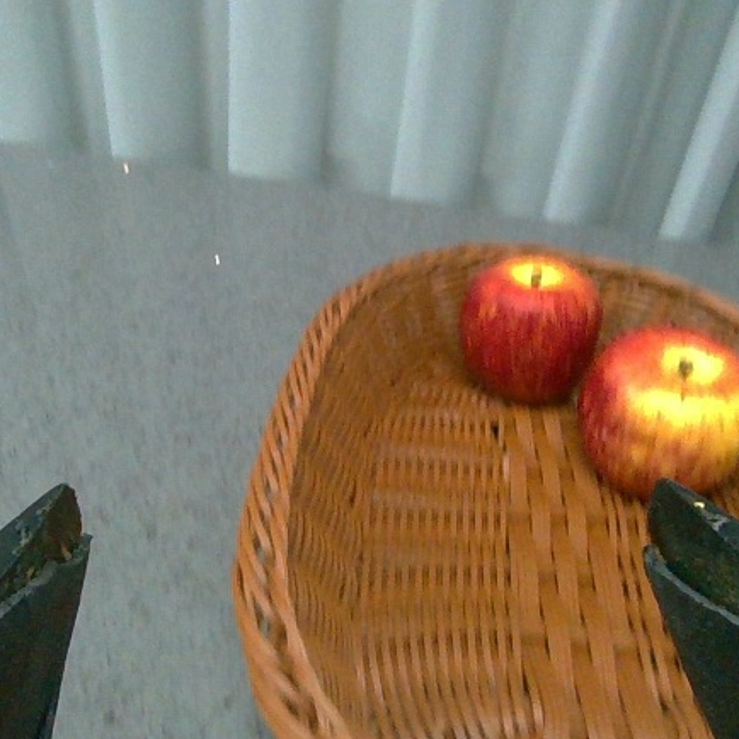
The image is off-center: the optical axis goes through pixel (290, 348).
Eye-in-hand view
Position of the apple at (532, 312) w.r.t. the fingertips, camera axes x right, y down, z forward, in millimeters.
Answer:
[105, -38, 218]
